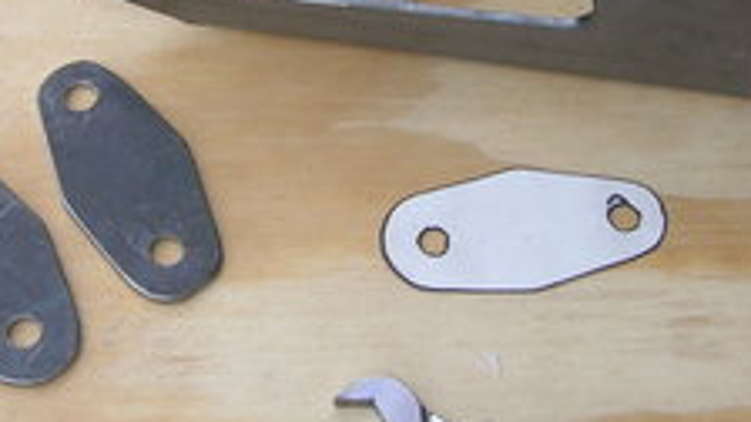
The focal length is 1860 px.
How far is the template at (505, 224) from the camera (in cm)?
71.7
